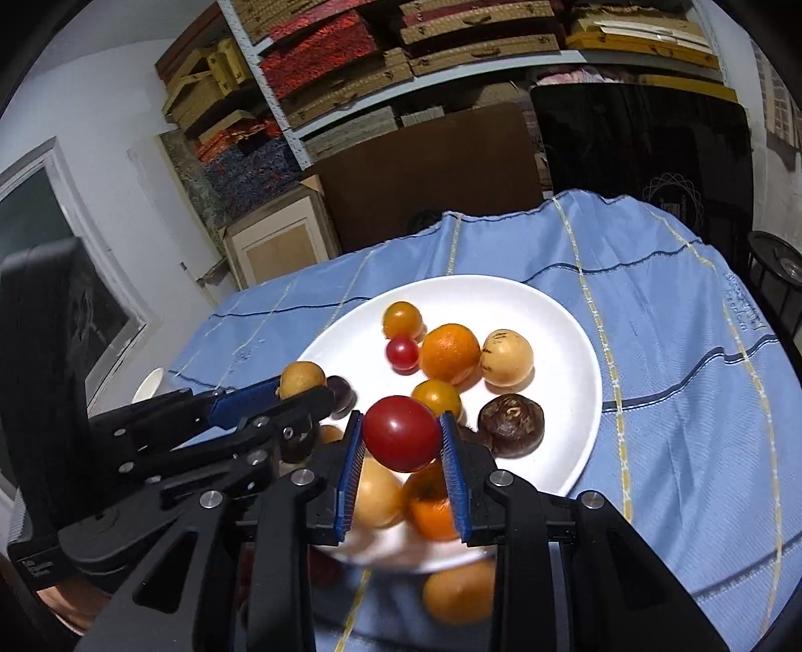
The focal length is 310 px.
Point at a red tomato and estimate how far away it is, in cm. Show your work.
Location: (402, 433)
Edges: (376, 402), (426, 464)
Size in pixels = sqrt((426 - 376)**2 + (464 - 402)**2) = 80 px
Real size ~ 2.9 cm
Depth = focal length * real size / size in pixels = 310 * 2.9 / 80 = 11.2 cm
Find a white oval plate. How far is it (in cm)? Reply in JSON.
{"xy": [566, 381], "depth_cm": 19.1}
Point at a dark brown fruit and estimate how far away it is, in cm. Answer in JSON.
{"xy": [514, 420], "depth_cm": 17.3}
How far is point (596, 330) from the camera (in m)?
0.227
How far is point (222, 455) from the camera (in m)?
0.089
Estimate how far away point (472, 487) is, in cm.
7.6
